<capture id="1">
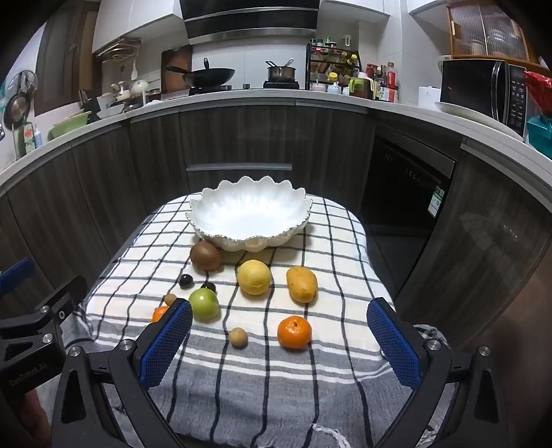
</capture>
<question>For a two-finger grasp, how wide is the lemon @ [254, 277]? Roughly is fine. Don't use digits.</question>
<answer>Fifty-five millimetres</answer>
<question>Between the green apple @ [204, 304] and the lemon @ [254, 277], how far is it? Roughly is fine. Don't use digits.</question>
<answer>Eighty-eight millimetres</answer>
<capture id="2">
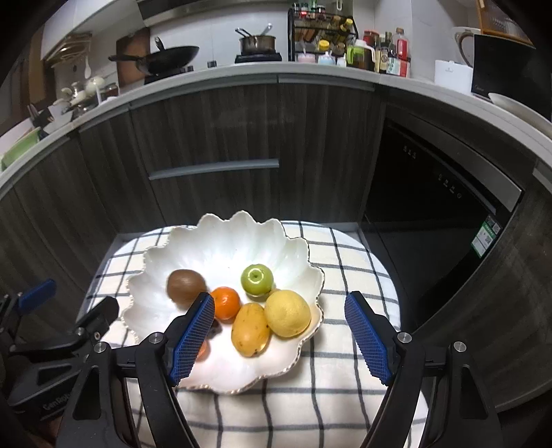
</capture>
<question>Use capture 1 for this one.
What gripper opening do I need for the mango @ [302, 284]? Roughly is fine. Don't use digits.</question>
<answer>Forty-eight millimetres</answer>
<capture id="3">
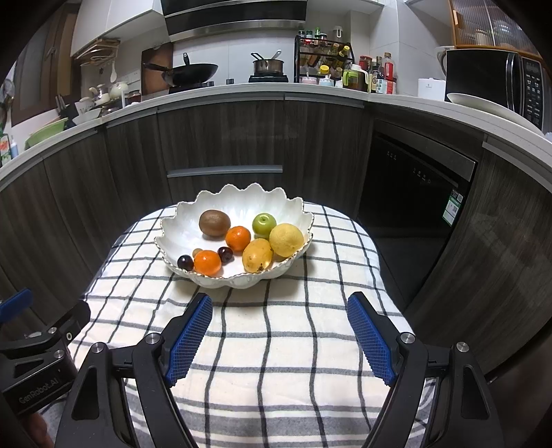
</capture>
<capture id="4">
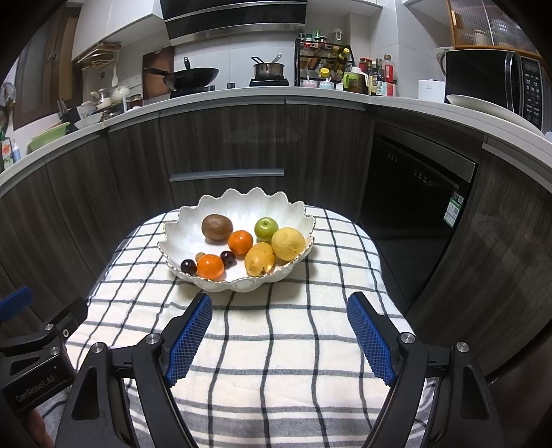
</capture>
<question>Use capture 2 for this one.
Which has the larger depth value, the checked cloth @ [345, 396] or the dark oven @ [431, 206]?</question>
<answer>The dark oven</answer>
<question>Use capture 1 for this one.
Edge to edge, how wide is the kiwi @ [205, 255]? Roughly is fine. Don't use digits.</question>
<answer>Sixty-four millimetres</answer>
